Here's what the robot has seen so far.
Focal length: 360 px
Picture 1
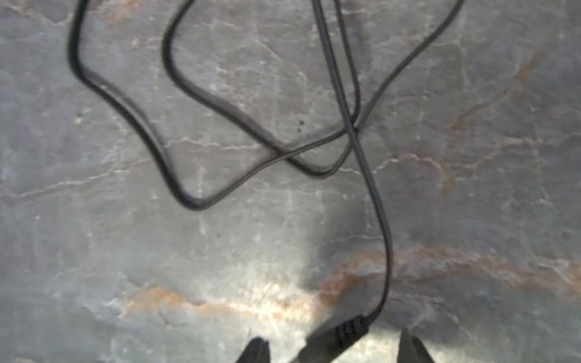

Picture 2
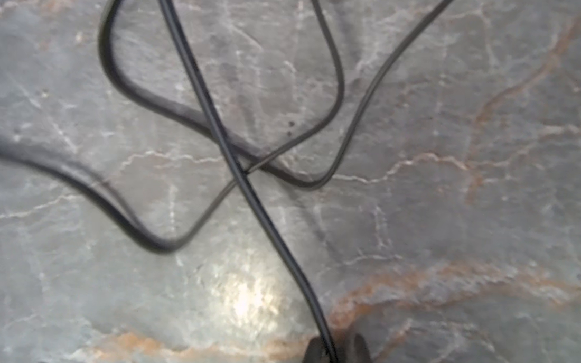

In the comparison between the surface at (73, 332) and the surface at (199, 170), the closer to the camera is the surface at (199, 170).
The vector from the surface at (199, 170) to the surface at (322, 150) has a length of 34 millimetres.
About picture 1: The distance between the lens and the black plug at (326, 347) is 120 millimetres.
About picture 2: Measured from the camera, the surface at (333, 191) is 92 millimetres away.
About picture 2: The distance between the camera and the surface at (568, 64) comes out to 73 millimetres.
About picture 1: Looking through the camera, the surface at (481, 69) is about 94 millimetres away.
